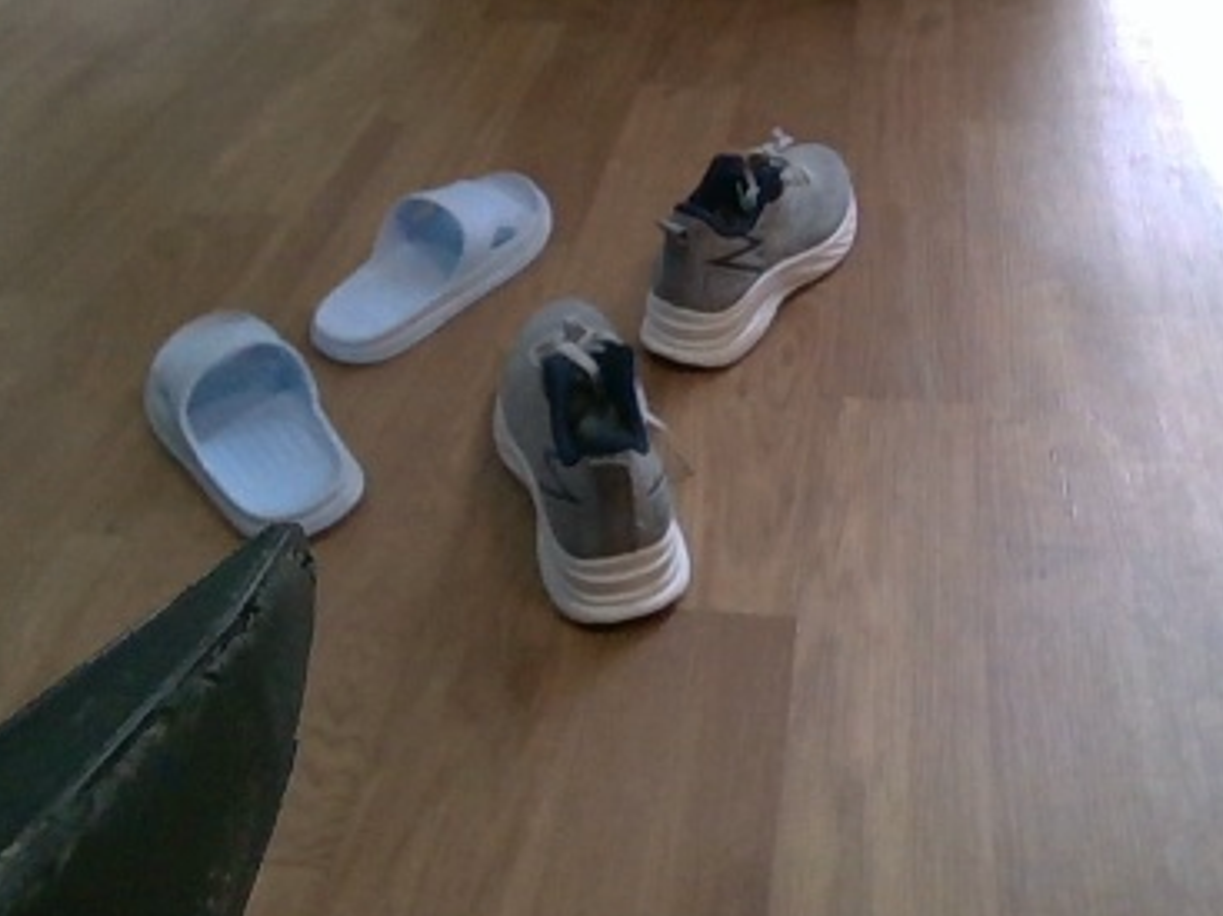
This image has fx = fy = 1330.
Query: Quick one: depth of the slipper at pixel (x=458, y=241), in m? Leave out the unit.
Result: 1.009
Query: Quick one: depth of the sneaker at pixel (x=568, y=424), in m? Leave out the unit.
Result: 0.735
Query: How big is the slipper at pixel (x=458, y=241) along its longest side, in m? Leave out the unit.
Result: 0.213
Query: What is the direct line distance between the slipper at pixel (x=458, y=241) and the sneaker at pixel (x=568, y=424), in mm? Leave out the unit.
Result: 319
